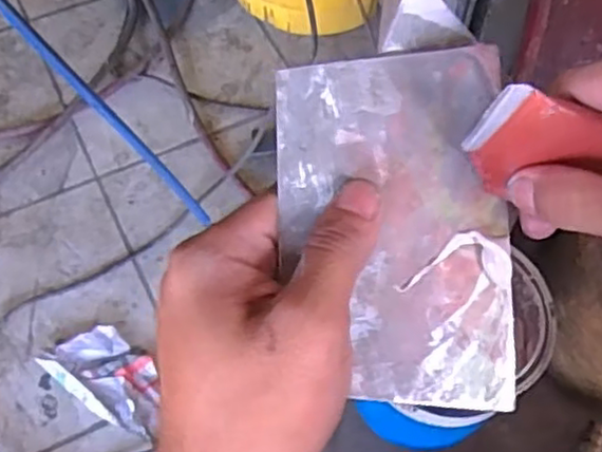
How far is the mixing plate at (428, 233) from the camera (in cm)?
27.5
